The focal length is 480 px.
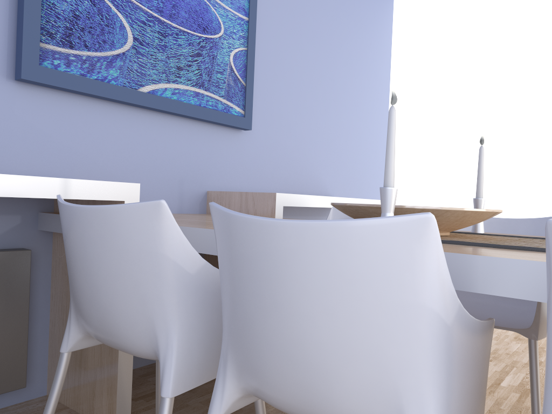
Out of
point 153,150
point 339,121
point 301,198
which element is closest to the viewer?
point 153,150

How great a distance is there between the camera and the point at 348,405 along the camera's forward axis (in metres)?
0.75

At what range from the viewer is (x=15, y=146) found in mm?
1749

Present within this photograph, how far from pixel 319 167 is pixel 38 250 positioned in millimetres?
2022

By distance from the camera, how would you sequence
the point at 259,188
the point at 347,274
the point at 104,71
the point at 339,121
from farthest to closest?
1. the point at 339,121
2. the point at 259,188
3. the point at 104,71
4. the point at 347,274

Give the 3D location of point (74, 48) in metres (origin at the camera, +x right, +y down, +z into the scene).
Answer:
(-0.78, -0.61, 1.84)

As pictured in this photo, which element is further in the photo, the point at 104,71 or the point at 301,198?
the point at 301,198

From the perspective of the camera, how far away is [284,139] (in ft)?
9.99

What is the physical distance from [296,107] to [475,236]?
193cm

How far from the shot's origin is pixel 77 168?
194 centimetres

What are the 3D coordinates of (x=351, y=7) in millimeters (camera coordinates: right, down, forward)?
(578, -1521, 3650)

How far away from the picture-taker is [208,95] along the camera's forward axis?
2408 mm

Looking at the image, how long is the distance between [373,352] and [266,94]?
2357 mm

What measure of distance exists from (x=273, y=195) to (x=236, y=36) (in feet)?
3.04

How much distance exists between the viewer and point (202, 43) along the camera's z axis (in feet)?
7.75

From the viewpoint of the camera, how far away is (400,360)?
2.30 feet

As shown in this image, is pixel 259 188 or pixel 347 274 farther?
pixel 259 188

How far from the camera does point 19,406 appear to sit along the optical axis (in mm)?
1767

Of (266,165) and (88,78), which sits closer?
(88,78)

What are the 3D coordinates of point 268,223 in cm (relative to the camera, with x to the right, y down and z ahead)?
(-1, 3, 76)

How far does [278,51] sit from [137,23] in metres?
1.10

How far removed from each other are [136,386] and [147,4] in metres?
1.65

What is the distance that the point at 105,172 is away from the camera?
2.05 meters
